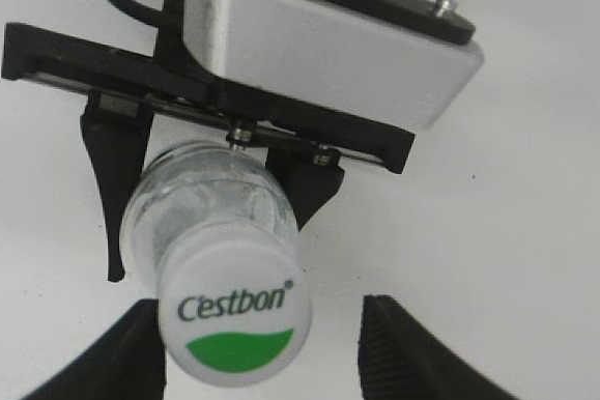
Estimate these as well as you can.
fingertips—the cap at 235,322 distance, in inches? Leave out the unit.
0.9
